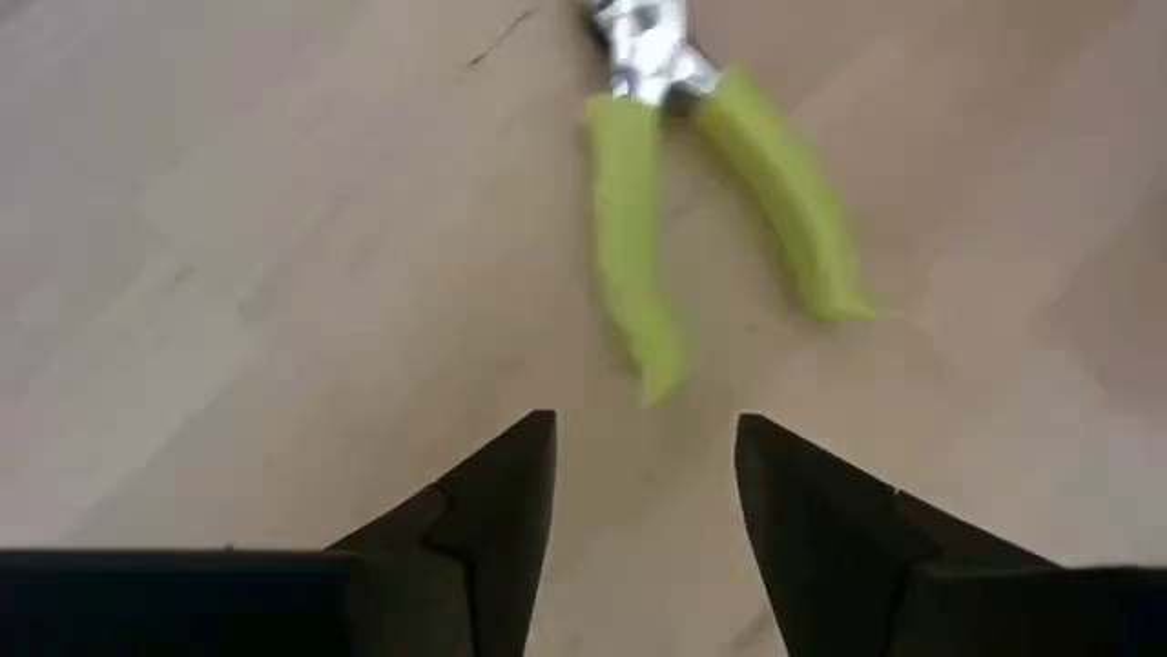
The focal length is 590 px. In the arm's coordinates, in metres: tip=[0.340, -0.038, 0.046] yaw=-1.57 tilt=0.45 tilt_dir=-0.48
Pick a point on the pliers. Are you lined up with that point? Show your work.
Pliers: pixel (662, 72)
Where the gripper would land: (586, 415)
Gap right in the image ≈ 0.016 m
Gap up in the image ≈ 0.088 m
Image right, in the arm's axes = (cos(yaw), sin(yaw)) = (cos(-1.57), sin(-1.57)) = (0.001, -1.000)
Image up, in the arm's axes = (-sin(yaw), cos(yaw)) = (1.000, 0.001)
Move = gap right × image right + gap up × image up = 0.016 × (0.001, -1.000) + 0.088 × (1.000, 0.001) = (0.088, -0.016) m
Goal = tip + move = (0.340, -0.038) + (0.088, -0.016) = (0.428, -0.054) m
Length of the move = √(0.088² + (-0.016)²) = 0.089 m
Lined up (within 0.02 m)? 0.089 ≥ 0.02, so no
